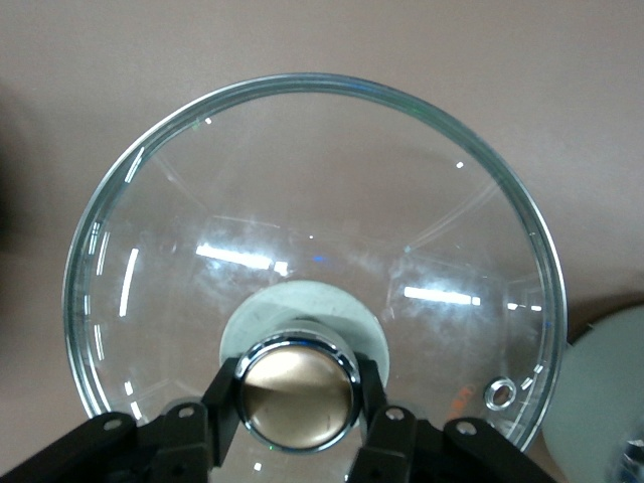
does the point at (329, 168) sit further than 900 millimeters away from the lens no
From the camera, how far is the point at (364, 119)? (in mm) 350
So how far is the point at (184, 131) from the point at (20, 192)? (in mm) 384
